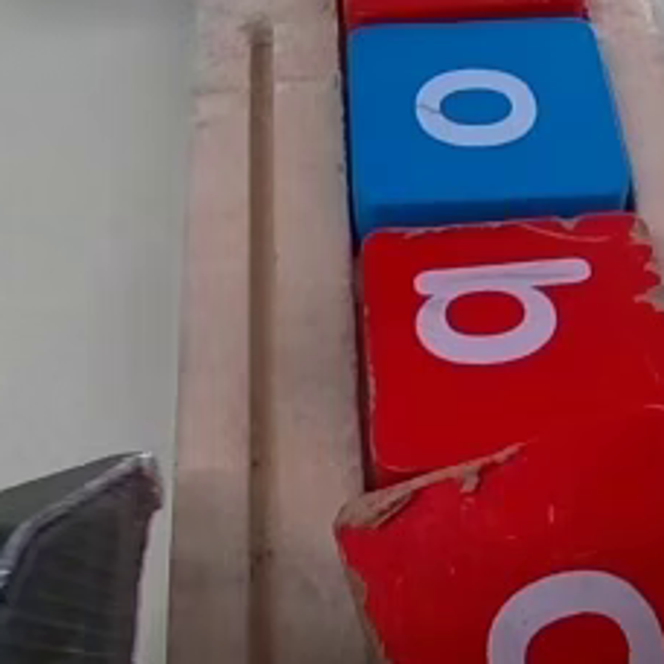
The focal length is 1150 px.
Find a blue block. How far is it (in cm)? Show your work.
Position in the image: (479, 120)
Opposite edges: (350, 133), (614, 105)
Apparent size = √((614 − 350)² + (133 − 105)²) = 265 px
Physical size ≈ 3.1 cm
Depth = focal length × physical size ÷ apparent size = 1150 × 3.1 ÷ 265 = 13.5 cm
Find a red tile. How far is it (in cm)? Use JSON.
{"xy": [569, 645], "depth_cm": 9.3}
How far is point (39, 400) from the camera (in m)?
0.121
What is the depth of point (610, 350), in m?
0.112
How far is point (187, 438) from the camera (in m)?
0.112
